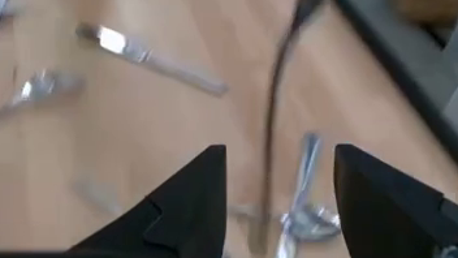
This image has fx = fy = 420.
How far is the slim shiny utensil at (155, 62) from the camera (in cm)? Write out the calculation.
True size ≈ 21.8 cm
Edges: (79, 25), (221, 94)
Size in the image = √((221 - 79)² + (94 - 25)²) = 158 px
Distance from the camera = focal length · true size / size in the image = 420 · 21.8 / 158 = 57.9 cm
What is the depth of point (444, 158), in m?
0.527
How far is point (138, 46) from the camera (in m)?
0.568
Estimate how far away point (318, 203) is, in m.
0.459
